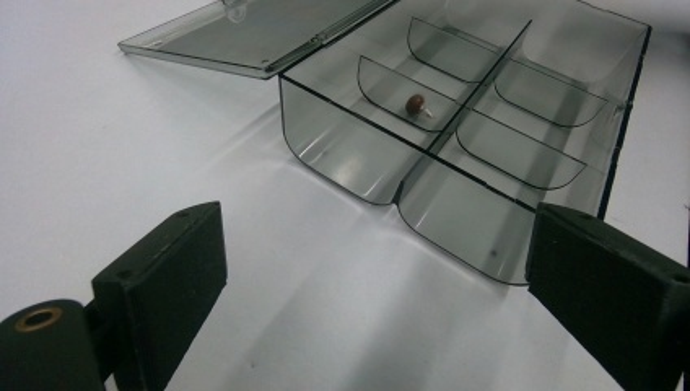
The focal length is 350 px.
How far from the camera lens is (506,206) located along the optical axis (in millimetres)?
113

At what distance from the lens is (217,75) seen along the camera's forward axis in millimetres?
204

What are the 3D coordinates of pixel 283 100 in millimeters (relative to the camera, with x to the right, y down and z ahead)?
(-25, -39, 144)

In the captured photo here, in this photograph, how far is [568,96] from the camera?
0.737ft

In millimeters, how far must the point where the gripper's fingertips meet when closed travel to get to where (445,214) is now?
35

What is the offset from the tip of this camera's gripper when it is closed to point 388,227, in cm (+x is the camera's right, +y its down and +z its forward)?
(0.9, 0.6, 4.2)

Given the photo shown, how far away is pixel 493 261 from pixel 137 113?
0.601 feet

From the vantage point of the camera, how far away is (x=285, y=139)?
0.164m

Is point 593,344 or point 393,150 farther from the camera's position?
point 393,150

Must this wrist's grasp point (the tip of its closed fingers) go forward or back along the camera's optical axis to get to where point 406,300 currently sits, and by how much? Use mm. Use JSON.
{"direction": "forward", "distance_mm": 23}

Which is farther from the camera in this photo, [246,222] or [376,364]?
[246,222]

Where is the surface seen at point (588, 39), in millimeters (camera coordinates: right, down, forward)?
(152, -98, 219)

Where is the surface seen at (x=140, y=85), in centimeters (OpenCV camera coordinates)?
(-11.2, -6.0, 19.2)

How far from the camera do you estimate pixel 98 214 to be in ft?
0.474

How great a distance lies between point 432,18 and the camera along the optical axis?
248mm

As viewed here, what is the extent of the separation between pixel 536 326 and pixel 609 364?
7.8 centimetres

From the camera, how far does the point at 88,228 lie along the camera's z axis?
0.460 feet

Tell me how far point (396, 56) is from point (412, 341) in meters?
0.171

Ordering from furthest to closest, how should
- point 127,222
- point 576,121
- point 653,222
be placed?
point 576,121 > point 653,222 > point 127,222

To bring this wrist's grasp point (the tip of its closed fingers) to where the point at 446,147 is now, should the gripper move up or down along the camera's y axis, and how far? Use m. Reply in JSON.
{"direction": "up", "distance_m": 0.032}

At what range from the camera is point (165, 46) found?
0.708 ft

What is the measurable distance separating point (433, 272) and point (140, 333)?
11.0cm

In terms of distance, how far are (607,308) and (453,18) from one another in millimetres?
250

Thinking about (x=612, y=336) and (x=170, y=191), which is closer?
(x=612, y=336)

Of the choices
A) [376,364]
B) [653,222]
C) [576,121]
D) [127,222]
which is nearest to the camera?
[376,364]

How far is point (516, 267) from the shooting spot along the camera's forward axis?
0.434ft

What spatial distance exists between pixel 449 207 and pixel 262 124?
0.350ft
